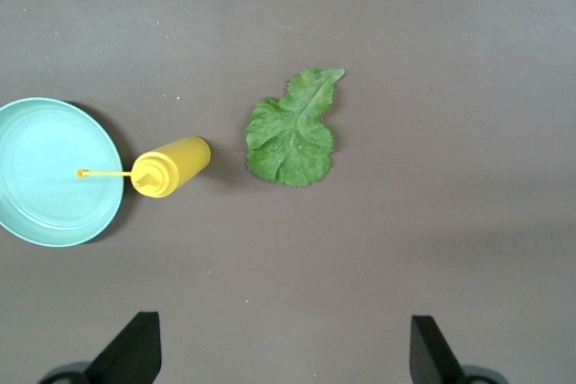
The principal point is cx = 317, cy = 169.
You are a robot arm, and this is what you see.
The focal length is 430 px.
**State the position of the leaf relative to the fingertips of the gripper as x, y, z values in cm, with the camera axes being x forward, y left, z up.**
38.6, 2.3, 9.1

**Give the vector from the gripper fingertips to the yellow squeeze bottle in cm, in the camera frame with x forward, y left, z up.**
25.4, 14.2, 5.9

